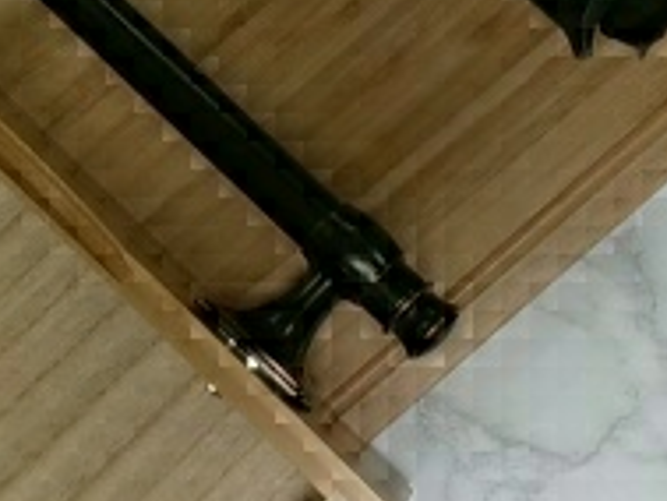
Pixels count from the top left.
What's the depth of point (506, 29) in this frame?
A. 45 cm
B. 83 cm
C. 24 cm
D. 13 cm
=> A
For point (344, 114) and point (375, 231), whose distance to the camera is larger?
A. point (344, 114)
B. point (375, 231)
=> A
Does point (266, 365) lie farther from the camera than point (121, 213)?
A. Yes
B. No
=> B
